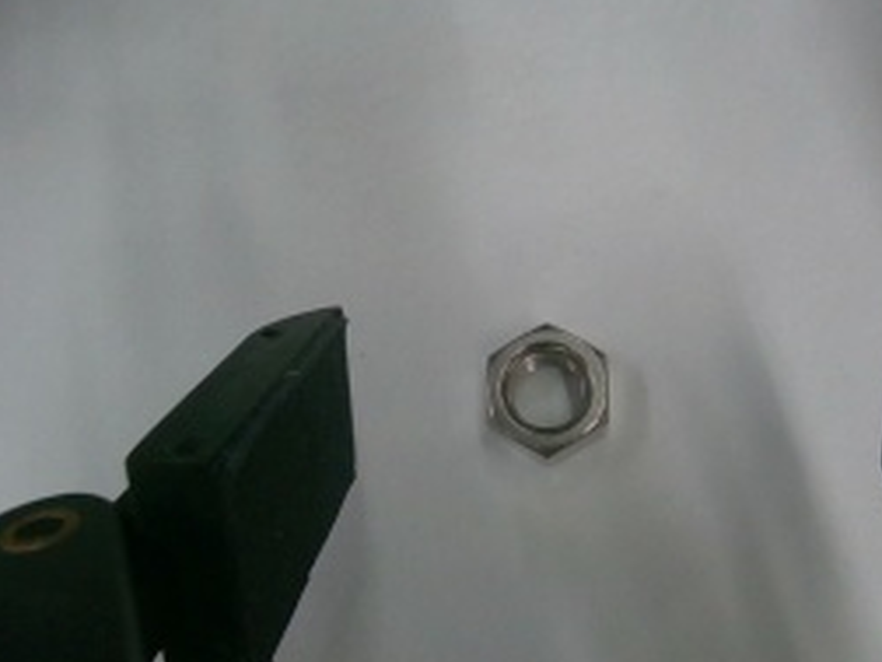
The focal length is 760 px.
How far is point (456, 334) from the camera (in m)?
0.14
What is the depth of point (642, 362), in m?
0.14
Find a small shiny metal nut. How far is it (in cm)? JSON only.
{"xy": [547, 348], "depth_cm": 13.1}
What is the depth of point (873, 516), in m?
0.13
